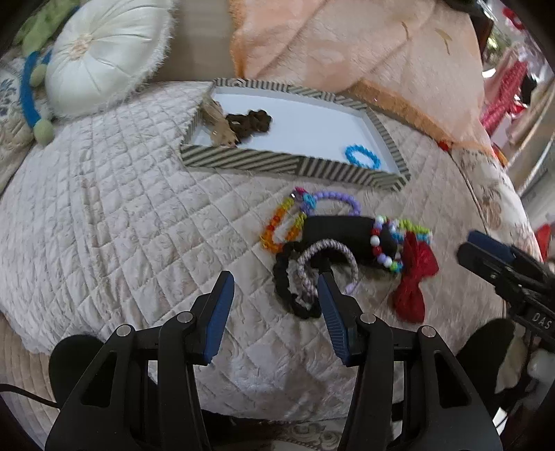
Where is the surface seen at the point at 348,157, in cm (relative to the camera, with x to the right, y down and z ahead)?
(11.5, -10.9, 30.7)

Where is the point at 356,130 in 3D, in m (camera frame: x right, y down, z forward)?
(0.158, -0.189, 0.365)

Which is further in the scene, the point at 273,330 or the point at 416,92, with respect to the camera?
the point at 416,92

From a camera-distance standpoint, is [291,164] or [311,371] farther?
[291,164]

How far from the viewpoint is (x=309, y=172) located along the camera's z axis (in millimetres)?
264

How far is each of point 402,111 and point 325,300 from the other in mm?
575

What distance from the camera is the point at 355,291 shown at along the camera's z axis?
0.198 metres

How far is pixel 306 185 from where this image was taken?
0.266 m

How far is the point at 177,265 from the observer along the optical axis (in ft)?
0.598

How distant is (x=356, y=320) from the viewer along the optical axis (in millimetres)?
75

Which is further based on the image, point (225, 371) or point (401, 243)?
point (401, 243)

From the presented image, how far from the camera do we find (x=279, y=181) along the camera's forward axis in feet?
0.857

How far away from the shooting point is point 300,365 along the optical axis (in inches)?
6.25

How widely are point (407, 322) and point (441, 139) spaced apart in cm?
63.0

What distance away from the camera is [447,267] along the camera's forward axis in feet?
0.775

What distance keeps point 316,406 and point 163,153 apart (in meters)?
0.351

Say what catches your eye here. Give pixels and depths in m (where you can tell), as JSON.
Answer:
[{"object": "black scrunchie", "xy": [284, 289], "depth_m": 0.178}, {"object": "round white cushion", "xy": [104, 52]}, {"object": "brown scrunchie", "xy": [252, 121], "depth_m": 0.285}, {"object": "striped tray", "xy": [288, 163], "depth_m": 0.250}, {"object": "peach blanket", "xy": [364, 49]}, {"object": "purple bracelet", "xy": [335, 200]}]

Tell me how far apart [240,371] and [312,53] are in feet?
1.841
